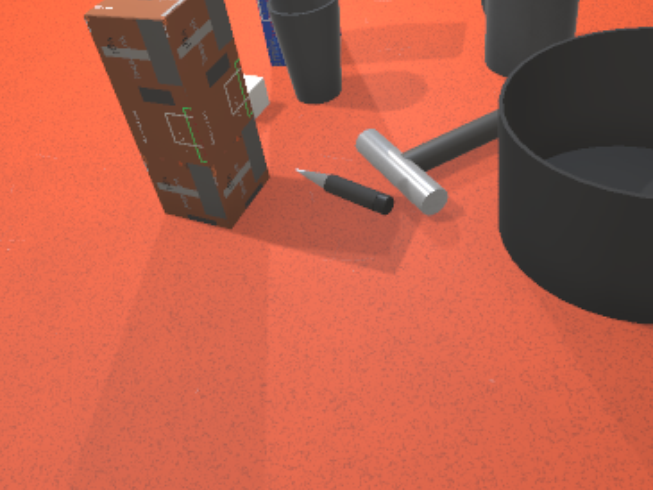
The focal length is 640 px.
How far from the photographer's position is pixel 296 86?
69.9 centimetres

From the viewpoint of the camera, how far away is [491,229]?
1.770 ft

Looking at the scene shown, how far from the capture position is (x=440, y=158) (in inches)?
23.14

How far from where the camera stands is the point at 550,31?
641mm

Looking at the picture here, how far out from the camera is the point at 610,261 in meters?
0.43

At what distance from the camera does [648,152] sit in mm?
572

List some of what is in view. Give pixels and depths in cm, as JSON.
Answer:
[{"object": "cup", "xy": [310, 38], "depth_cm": 64.0}, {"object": "box", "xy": [183, 93], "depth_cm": 47.9}, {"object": "mug", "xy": [528, 13], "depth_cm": 62.8}]

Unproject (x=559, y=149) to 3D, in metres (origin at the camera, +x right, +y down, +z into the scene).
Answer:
(0.203, -0.086, 0.582)

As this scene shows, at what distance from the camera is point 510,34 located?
65.2 centimetres

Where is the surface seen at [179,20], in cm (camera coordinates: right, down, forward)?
(-10.7, -16.4, 45.1)

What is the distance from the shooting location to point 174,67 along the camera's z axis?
1.515 ft
